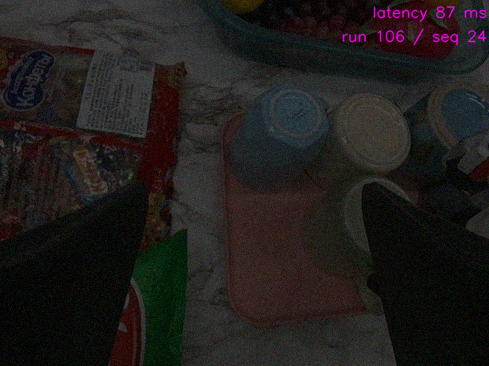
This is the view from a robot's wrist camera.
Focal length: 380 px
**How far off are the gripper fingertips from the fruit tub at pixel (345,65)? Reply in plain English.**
Looks like 34.7 cm.

